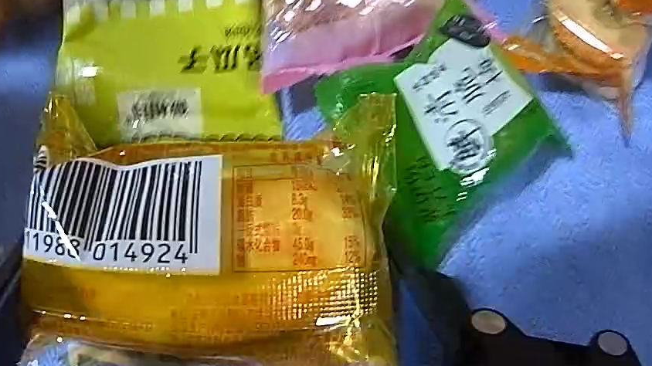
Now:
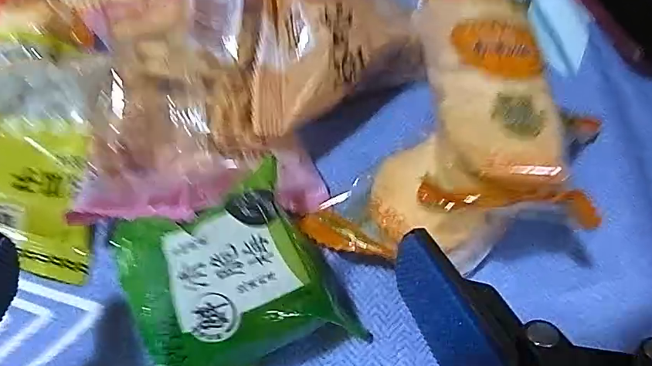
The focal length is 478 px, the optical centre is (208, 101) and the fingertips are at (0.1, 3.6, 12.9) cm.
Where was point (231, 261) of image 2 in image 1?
[469, 85]
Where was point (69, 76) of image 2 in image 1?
out of view
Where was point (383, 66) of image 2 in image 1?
out of view
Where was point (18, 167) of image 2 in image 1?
[181, 49]
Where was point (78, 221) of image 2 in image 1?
[272, 87]
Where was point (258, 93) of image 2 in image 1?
out of view
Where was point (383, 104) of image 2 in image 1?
out of view
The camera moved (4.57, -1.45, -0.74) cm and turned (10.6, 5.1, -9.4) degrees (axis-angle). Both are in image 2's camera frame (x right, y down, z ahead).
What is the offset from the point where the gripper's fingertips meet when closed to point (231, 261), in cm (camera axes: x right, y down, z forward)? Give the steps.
Same point in image 1: (469, 85)
Lens distortion: too large to triangulate
Depth by eye ≈ 11.2 cm
Right of the camera ≈ 0.5 cm
Down from the camera ≈ 3.9 cm
From the fingertips = (right, down, depth) - fingertips = (0.5, 3.9, 11.2) - (0.1, 3.6, 12.9) = (0.4, 0.3, -1.7) cm
Between the fingers? yes
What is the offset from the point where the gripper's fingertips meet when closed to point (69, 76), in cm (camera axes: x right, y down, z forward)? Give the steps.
Same point in image 1: out of view, so can't triangulate
Depth by eye ≈ 18.0 cm
Right of the camera ≈ -5.4 cm
Down from the camera ≈ -1.0 cm
From the fingertips = (right, down, depth) - fingertips = (-5.4, -1.0, 18.0) - (0.1, 3.6, 12.9) = (-5.5, -4.6, 5.1) cm
Between the fingers? no
